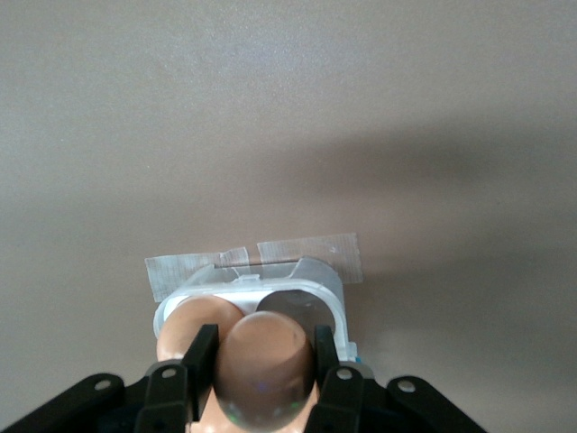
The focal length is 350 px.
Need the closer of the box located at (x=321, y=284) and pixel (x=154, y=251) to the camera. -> box located at (x=321, y=284)
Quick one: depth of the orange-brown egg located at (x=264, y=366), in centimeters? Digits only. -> 12.6
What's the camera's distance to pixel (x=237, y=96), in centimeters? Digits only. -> 18.2
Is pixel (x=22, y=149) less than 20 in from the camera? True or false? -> True.
